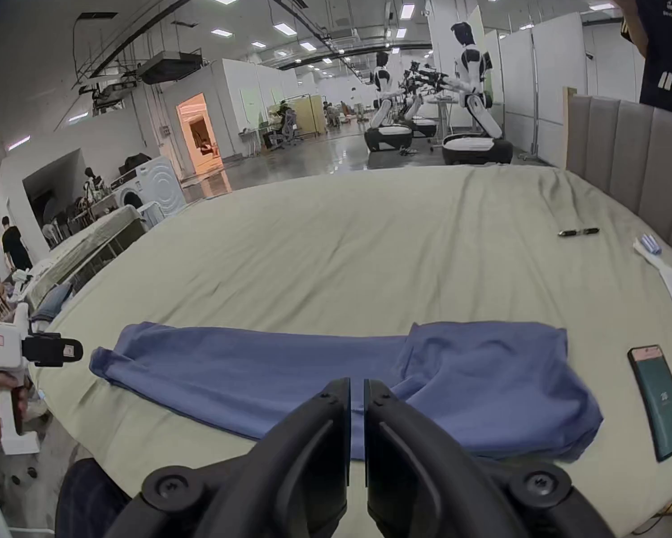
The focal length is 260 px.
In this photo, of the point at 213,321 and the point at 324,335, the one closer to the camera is the point at 324,335.
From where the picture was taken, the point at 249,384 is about 11 inches away.
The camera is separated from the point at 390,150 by 141 inches.
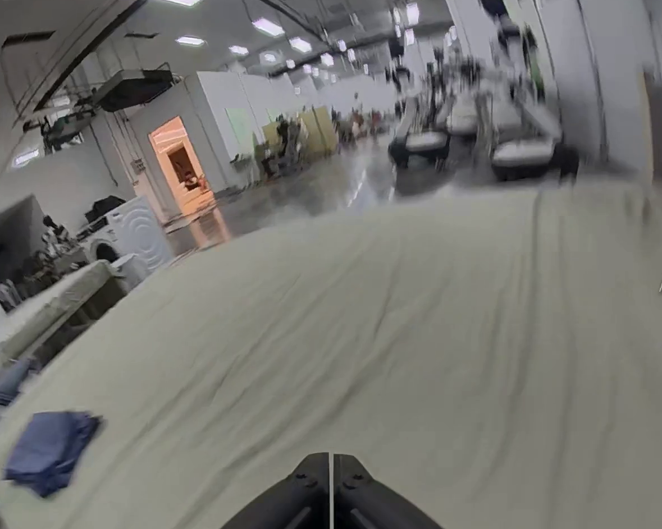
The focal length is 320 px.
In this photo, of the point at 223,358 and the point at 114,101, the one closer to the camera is the point at 223,358.
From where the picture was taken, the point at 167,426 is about 15 inches away.
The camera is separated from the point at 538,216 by 25 inches.
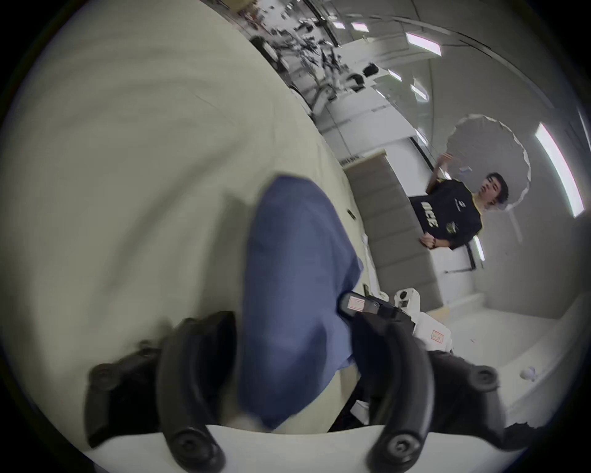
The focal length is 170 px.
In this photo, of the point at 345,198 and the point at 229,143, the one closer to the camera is the point at 229,143.
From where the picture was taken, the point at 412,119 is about 243 inches away.
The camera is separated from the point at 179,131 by 4 inches.
